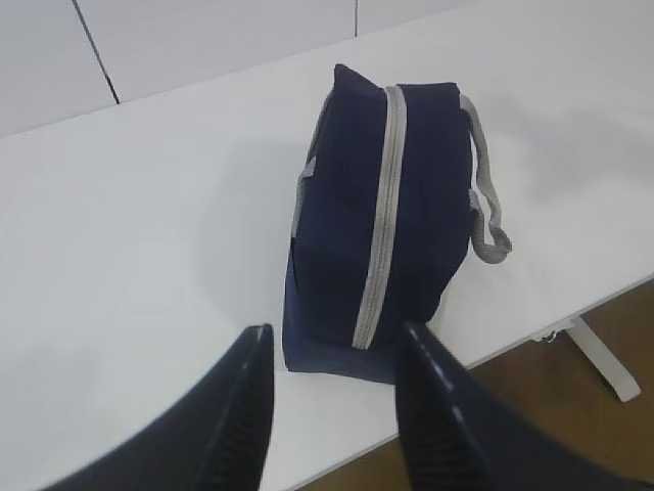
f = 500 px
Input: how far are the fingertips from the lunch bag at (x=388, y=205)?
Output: 247 mm.
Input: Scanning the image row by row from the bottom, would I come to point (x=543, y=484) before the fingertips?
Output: Yes.
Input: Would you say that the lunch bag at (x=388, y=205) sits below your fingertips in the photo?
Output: No.
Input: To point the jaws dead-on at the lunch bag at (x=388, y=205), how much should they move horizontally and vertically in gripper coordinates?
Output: Right by 40 mm, then down by 40 mm.
